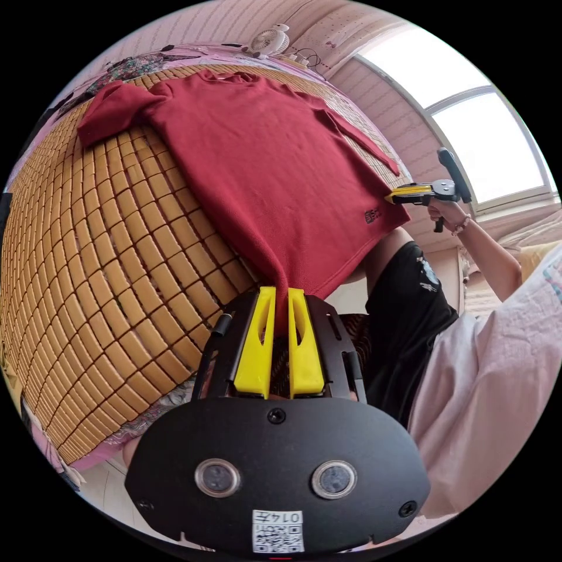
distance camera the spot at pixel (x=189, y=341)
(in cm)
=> 16.1
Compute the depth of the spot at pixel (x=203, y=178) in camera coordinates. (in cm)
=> 17.0
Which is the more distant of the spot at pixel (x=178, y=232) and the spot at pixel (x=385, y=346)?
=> spot at pixel (x=385, y=346)
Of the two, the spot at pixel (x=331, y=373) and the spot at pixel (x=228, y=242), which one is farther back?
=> spot at pixel (x=228, y=242)
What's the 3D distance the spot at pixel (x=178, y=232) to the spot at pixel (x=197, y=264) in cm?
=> 4.8
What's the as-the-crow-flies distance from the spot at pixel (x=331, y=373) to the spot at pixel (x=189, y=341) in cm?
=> 16.0
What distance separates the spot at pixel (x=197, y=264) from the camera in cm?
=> 17.6
